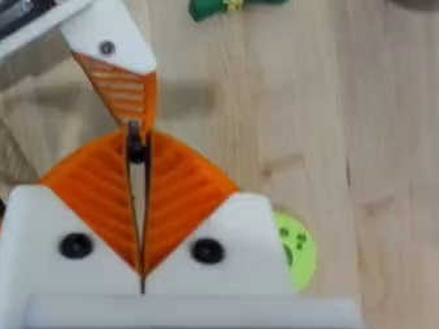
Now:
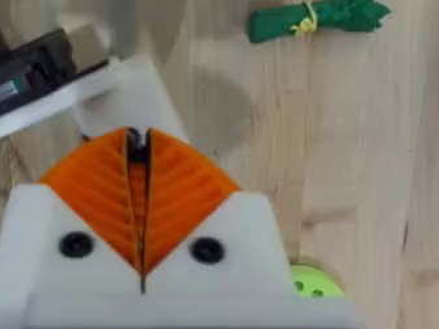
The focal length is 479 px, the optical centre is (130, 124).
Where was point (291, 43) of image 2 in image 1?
[226, 17]
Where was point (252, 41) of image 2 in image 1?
[195, 19]
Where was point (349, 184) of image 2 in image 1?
[293, 132]
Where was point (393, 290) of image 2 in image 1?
[348, 223]
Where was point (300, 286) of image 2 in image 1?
hidden
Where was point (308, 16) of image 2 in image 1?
out of view
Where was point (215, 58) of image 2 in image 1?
[167, 36]
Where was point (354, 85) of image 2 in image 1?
[282, 48]
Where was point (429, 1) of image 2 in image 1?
out of view
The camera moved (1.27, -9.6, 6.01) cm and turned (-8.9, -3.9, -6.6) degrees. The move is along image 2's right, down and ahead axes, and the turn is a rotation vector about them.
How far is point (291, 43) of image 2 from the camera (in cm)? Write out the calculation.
Match in image 1: (226, 17)
Lens distortion: small
Without the rotation = (226, 17) rotated by (8.9, 3.9, 6.6) degrees = (283, -52)
Shift in y = -52 - 43 = -95 px
Pixels from centre = -52 - 124 = -176 px
Depth = (focal length * move down - pixels from centre * move ahead) / shift = (479 * (-9.6) - (-176) * 6.01) / (-95) = (-4598.4 - (-1057.76)) / (-95) = -3540.64 / (-95) = 37.3 cm
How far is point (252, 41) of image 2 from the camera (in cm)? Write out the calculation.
Match in image 1: (195, 19)
Lens distortion: small
Without the rotation = (195, 19) rotated by (8.9, 3.9, 6.6) degrees = (249, -53)
Shift in y = -53 - 41 = -94 px
Pixels from centre = -53 - 124 = -177 px
Depth = (focal length * move down - pixels from centre * move ahead) / shift = (479 * (-9.6) - (-177) * 6.01) / (-94) = (-4598.4 - (-1063.77)) / (-94) = -3534.63 / (-94) = 37.6 cm
